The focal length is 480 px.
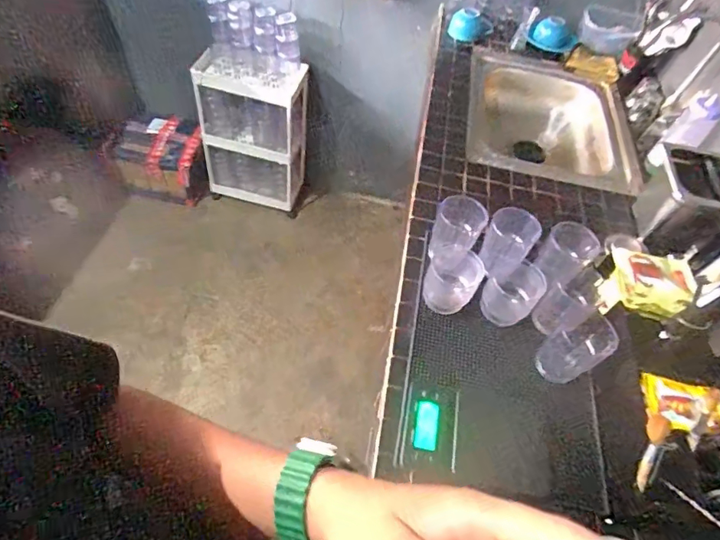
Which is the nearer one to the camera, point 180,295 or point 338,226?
point 180,295

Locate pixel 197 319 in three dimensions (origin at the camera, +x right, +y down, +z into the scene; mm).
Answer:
(-603, 182, 1771)

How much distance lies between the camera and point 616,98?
53.54 inches

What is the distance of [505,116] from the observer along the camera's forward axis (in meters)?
1.362

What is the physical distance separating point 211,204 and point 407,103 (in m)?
0.935

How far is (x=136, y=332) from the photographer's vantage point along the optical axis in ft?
5.558

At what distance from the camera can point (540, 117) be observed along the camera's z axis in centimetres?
136.7

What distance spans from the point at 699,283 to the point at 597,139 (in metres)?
0.723

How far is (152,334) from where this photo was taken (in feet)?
5.602

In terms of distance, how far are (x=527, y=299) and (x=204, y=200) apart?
1.651 meters

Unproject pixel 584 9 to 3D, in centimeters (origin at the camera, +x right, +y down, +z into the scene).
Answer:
(66.9, -77.7, 143.1)

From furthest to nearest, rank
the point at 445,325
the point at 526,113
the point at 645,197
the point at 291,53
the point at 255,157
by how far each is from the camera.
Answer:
the point at 255,157 → the point at 291,53 → the point at 526,113 → the point at 645,197 → the point at 445,325

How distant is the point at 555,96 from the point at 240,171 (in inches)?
49.22

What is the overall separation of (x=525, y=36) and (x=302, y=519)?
1547mm

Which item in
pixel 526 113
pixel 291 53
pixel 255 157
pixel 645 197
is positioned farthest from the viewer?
pixel 255 157

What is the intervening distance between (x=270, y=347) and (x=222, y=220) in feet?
2.180

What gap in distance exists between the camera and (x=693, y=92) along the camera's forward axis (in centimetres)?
114.9

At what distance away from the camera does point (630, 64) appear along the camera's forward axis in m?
1.346

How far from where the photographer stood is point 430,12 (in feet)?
5.390

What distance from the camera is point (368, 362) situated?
1.729 m

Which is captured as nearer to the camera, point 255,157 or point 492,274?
point 492,274

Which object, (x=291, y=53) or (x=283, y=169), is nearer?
(x=291, y=53)

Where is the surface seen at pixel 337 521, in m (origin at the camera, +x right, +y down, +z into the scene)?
(-0.012, 0.131, 0.248)
